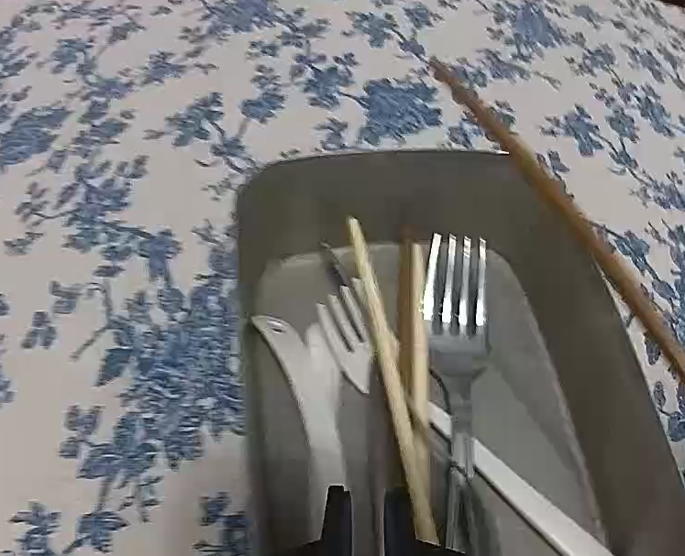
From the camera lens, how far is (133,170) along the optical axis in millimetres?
284

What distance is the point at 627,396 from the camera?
167 mm

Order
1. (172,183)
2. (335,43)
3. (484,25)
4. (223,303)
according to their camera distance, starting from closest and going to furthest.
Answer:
(223,303)
(172,183)
(335,43)
(484,25)

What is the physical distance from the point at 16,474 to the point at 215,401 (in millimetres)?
86

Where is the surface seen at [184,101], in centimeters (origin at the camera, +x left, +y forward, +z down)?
(9.6, 32.4, -11.0)

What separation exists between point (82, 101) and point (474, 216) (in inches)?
10.28

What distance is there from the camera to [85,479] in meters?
0.181

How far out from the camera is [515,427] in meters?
0.199

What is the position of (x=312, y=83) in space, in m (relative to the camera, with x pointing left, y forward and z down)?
(0.019, 0.338, -0.122)

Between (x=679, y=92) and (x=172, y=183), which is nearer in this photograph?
(x=172, y=183)

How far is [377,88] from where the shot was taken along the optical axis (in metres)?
0.337

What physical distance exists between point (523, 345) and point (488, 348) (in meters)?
0.016

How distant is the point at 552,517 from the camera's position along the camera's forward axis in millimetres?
172

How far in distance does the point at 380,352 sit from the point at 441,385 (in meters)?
0.028

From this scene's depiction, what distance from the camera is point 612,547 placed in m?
0.169

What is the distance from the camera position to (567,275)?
0.206 metres

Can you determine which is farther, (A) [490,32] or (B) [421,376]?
(A) [490,32]

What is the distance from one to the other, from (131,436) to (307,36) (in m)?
0.303

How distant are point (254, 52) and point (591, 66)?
24.9 cm

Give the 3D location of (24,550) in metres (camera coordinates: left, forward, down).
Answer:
(0.117, 0.163, 0.093)

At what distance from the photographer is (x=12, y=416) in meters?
0.195

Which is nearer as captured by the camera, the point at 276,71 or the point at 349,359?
the point at 349,359

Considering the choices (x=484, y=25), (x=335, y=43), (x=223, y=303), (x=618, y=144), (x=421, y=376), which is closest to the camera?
(x=421, y=376)
